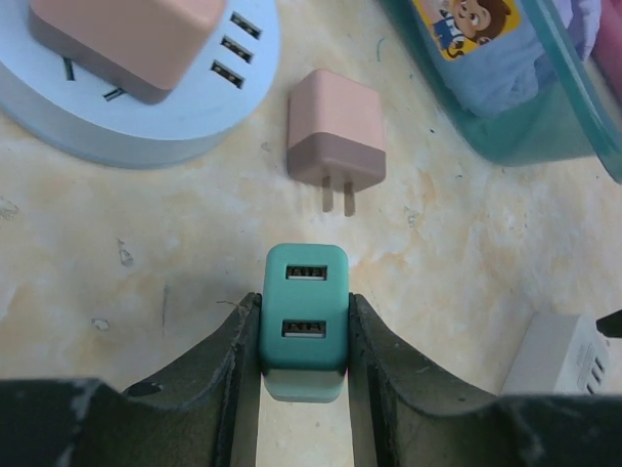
### If the round blue socket at (110, 92) were stacked directly on top of the teal plug at (306, 322), which way would the round blue socket at (110, 92) have to shift sideways in the image: left or right?
right

### In a NumPy image array indexed as img[row, col] with row 0 at the top, is the row index of the teal plug at (306, 322) smaller than that of the loose pink plug at (336, 137)?
no

### Turn this picture upside down. Is the round blue socket at (110, 92) then on the left or right of the loose pink plug at (336, 137)?
right

### Would the loose pink plug at (336, 137) take up less of the picture if it were relocated to the teal plug at (306, 322)'s position?
no

